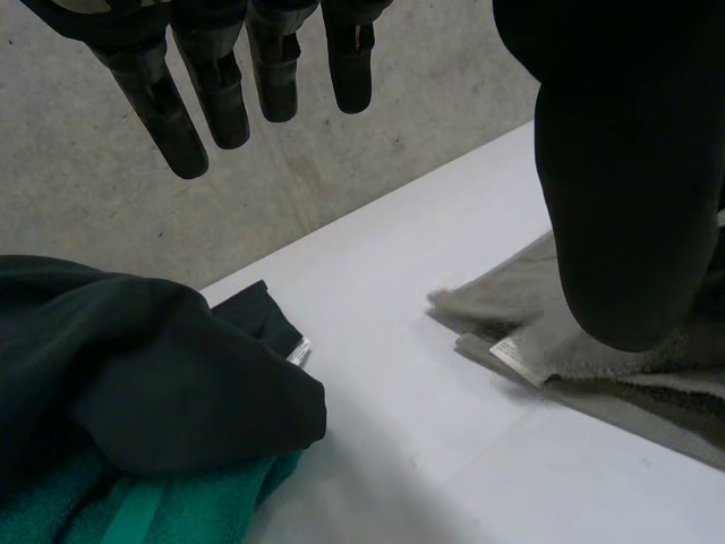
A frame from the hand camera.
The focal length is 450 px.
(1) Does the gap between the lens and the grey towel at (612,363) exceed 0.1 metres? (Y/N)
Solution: Y
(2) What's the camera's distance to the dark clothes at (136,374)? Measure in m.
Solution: 0.224
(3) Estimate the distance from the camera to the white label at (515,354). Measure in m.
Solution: 0.284
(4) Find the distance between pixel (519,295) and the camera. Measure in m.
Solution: 0.336
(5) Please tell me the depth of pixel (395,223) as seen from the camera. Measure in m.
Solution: 0.634
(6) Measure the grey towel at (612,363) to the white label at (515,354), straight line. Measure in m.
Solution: 0.055
